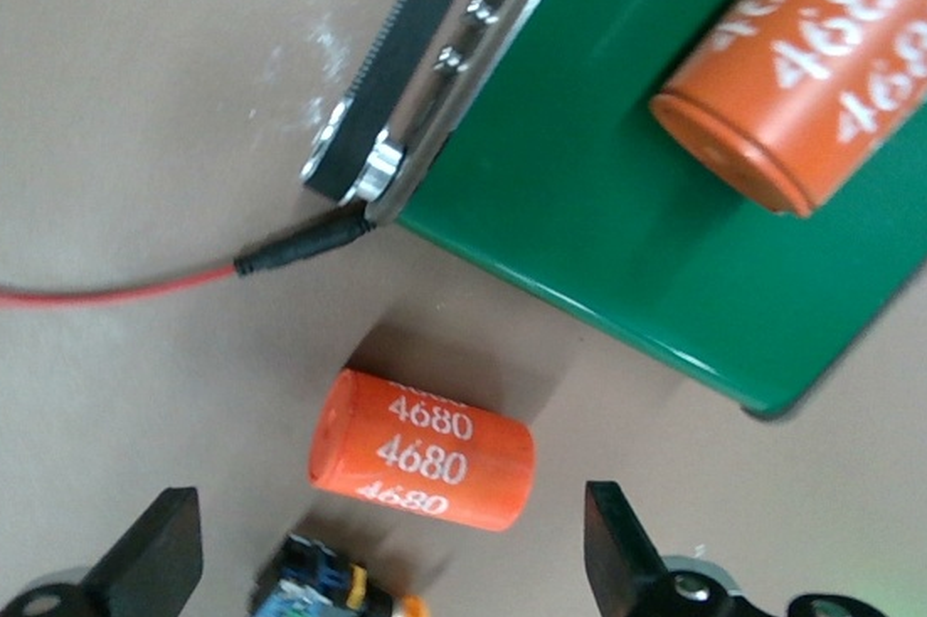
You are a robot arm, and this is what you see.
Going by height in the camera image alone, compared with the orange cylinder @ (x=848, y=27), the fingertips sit lower.
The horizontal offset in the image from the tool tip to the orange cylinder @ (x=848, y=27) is 10cm to the right.
